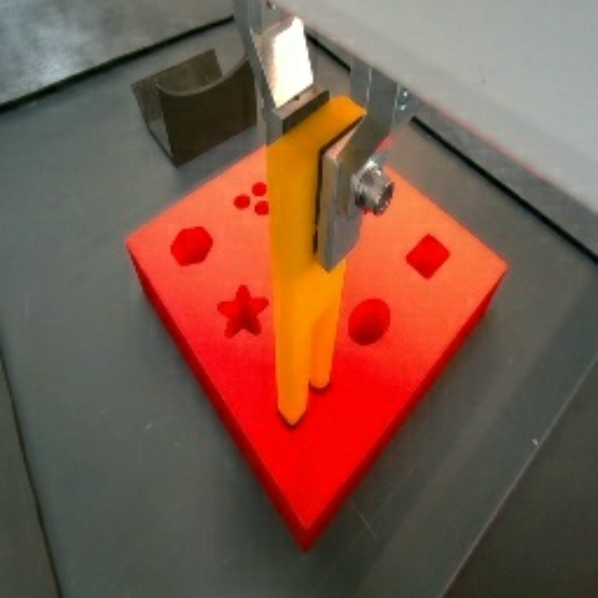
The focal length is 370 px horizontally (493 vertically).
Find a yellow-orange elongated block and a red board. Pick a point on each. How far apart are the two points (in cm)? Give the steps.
Yellow-orange elongated block: pixel (307, 295), depth ≈ 16.2 cm
Red board: pixel (416, 286), depth ≈ 28.8 cm
Offset in the image plane ≈ 9.2 cm
Depth offset = 28.8 - 16.2 = 12.6 cm
Straight-line distance = √(offset in the image plane² + depth offset²) = √(9.2² + 12.6²) = 15.6 cm
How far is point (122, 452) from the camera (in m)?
0.274
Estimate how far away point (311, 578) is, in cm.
23.6
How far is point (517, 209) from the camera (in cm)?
40.5
